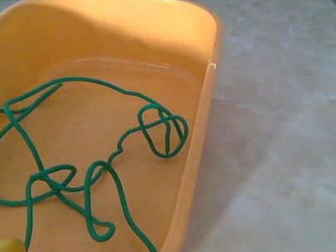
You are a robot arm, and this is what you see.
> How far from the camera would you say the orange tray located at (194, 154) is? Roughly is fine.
14 cm
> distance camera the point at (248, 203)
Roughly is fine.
20 cm
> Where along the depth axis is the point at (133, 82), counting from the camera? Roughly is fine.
29 cm
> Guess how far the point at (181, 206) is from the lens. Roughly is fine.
12 cm
